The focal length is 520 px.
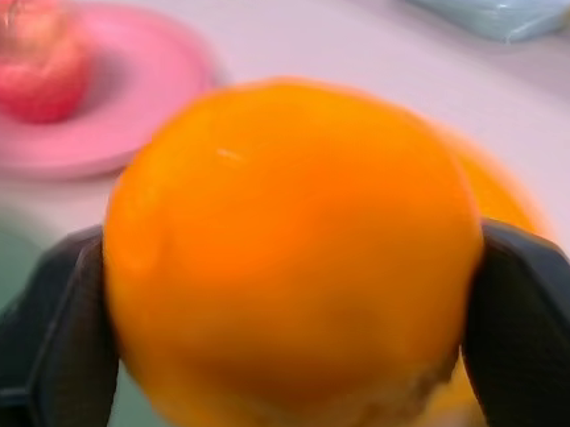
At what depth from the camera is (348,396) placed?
72 mm

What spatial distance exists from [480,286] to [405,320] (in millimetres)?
16

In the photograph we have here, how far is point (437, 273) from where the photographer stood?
0.246 ft

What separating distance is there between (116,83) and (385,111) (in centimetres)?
29.5

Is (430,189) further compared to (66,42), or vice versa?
(66,42)

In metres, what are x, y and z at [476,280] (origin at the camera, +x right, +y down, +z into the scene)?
(0.029, 0.010, 0.083)

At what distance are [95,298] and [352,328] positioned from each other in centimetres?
3.6

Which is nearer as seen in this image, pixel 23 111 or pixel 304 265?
pixel 304 265

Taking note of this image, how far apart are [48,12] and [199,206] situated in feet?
0.883

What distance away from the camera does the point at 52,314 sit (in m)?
0.061

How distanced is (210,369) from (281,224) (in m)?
0.022

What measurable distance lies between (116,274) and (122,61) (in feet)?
1.053

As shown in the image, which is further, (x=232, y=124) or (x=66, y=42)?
(x=66, y=42)

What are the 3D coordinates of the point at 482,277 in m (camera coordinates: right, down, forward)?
(0.029, 0.010, 0.081)

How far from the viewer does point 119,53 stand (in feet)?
1.191

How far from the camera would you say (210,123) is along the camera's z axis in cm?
7.8

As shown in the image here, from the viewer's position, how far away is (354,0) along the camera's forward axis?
480 mm

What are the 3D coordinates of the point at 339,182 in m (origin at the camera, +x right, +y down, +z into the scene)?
(0.007, -0.004, 0.072)

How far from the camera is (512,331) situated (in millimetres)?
74

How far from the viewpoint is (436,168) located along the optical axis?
0.262ft

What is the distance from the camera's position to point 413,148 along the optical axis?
79mm
